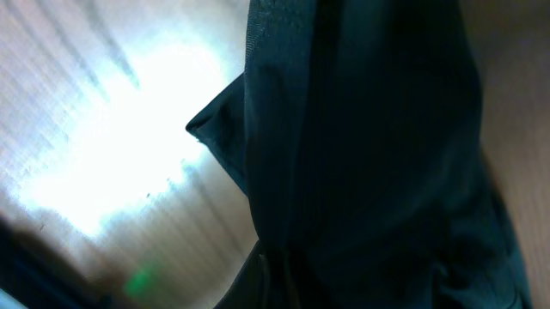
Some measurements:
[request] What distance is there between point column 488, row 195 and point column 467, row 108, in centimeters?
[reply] ~6.1 centimeters
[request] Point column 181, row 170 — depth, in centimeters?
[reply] That's 16.4 centimeters.
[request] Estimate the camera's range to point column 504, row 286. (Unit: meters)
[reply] It's roughly 0.194 meters from the lens.
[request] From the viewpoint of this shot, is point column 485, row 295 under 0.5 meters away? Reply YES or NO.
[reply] YES
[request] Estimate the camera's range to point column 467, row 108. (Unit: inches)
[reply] Approximately 5.7 inches.
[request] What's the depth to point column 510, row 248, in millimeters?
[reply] Roughly 183 millimeters.
